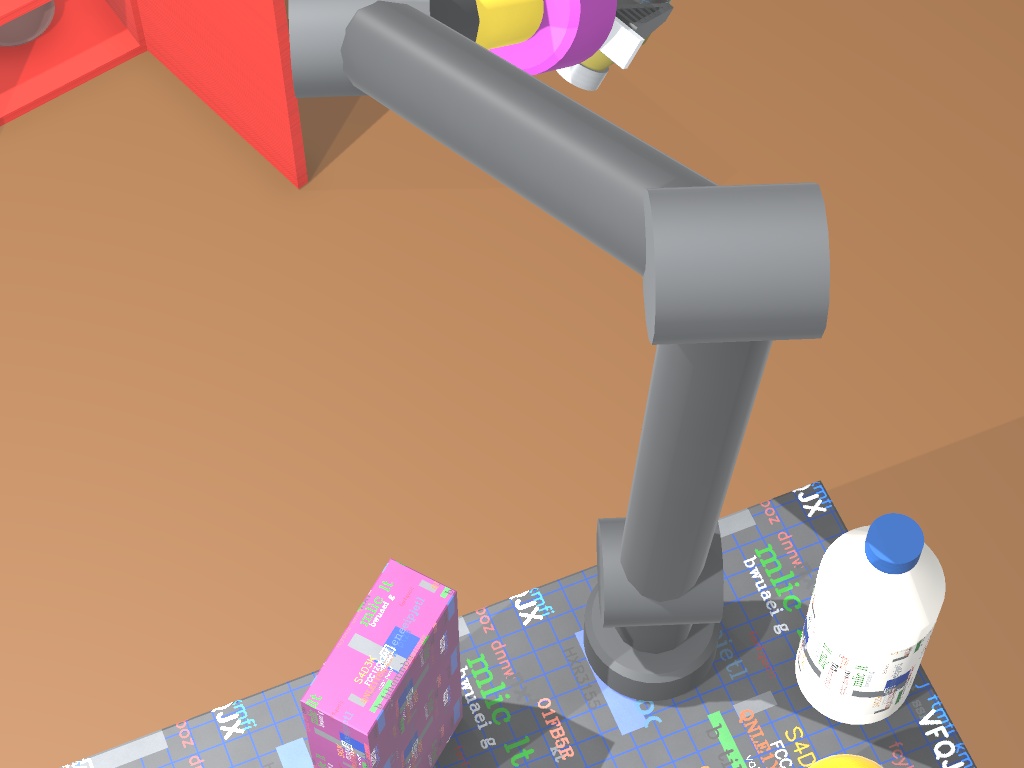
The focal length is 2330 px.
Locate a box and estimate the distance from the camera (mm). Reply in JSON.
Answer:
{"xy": [389, 678], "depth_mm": 1192}

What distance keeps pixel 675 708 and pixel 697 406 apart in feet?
1.380

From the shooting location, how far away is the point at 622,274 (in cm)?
251.5

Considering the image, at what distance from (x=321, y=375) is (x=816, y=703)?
1.167 meters

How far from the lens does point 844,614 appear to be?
1263 millimetres

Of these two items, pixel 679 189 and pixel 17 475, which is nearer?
pixel 679 189

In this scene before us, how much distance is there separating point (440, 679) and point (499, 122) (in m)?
0.393

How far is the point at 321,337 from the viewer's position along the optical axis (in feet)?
8.120

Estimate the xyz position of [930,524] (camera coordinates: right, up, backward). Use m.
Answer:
(0.425, -0.143, -2.363)

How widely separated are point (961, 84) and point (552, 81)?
46.5 cm

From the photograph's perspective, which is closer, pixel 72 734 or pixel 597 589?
pixel 597 589

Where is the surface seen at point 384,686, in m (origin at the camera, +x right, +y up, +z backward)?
(-0.065, -0.155, -1.190)

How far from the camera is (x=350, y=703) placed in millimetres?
1185

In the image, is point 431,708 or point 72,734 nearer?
point 431,708

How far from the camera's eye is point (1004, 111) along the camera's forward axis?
2.625m

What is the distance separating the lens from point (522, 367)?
2.456 meters

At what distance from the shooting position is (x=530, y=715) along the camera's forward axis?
4.491ft

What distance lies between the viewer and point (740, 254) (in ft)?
2.871
